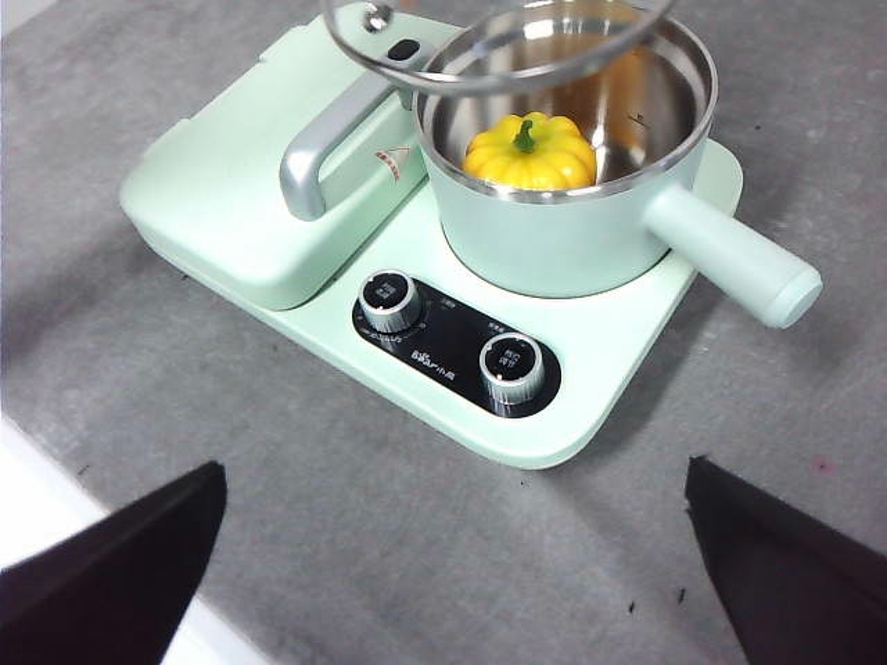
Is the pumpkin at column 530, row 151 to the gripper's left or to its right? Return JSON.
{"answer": "right"}
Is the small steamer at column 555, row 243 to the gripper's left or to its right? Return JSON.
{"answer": "right"}
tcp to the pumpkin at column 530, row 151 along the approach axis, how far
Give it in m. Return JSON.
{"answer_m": 0.263}
